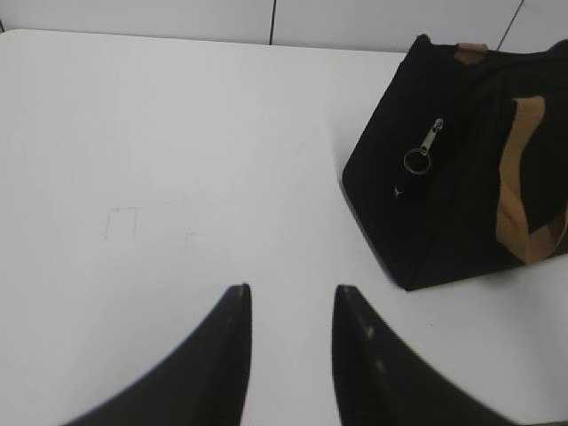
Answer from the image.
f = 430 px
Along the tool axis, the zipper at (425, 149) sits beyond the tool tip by 23 centimetres.
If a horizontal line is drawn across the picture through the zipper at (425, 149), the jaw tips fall below it.
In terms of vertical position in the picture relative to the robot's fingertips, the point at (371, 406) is further down.
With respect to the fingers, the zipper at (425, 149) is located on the right.
